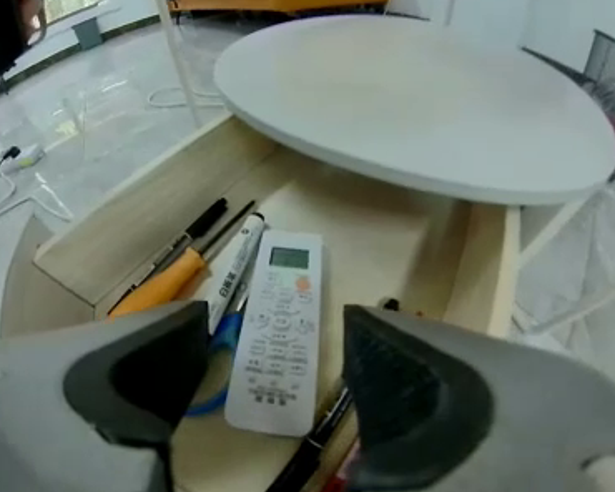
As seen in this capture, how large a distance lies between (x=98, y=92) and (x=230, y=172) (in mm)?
1014

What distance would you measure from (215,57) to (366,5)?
2.618 feet

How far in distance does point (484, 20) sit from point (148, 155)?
102.1 cm

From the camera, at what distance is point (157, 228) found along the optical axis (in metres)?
0.19

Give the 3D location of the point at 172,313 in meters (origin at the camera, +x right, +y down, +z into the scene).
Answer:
(-0.044, 0.024, 0.078)

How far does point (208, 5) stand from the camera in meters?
0.90

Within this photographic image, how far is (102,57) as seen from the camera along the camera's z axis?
1.07 meters

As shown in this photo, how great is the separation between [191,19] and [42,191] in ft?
7.79

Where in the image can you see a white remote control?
(286,293)

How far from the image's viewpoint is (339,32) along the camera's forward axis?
0.857 ft

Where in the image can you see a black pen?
(308, 459)

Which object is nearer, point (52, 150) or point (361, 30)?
point (361, 30)

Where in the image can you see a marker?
(238, 263)

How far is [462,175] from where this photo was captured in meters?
0.11

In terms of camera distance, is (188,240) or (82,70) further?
(82,70)

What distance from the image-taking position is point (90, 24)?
1.31 m

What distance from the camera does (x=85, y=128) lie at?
0.51 metres

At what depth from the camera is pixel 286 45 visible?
0.22m

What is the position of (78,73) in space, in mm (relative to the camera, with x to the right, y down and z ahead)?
(-1383, -951, 895)

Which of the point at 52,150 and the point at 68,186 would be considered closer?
the point at 68,186
